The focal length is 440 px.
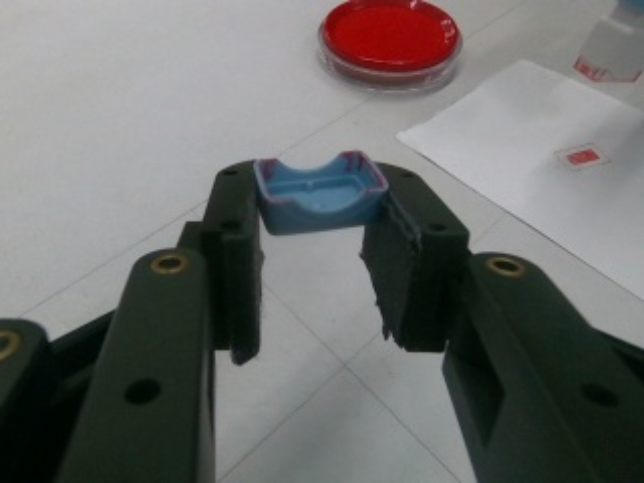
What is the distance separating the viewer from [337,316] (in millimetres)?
158

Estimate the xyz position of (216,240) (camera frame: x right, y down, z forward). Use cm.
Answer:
(-1.8, 0.0, 7.2)

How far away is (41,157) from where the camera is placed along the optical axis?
20.0 centimetres

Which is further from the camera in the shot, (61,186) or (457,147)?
(457,147)

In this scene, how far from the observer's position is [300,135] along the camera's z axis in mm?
216

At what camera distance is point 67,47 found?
0.257m

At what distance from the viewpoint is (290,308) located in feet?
0.524

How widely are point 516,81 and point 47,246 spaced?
0.249 m

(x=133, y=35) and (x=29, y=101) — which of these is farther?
(x=133, y=35)

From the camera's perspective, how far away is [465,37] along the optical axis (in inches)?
10.80

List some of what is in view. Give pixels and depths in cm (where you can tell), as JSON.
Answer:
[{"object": "small red-marked label", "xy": [584, 159], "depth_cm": 21.3}, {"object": "blue cap", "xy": [320, 192]}]

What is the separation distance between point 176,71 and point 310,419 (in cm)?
20.5

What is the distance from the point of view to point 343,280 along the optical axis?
16.8cm

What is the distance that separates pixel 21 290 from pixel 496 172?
206mm

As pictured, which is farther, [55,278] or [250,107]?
[250,107]

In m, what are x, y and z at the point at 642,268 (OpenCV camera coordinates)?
(0.123, 0.010, 0.178)

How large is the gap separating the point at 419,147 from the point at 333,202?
14.5 cm

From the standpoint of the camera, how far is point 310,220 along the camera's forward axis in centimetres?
7.9
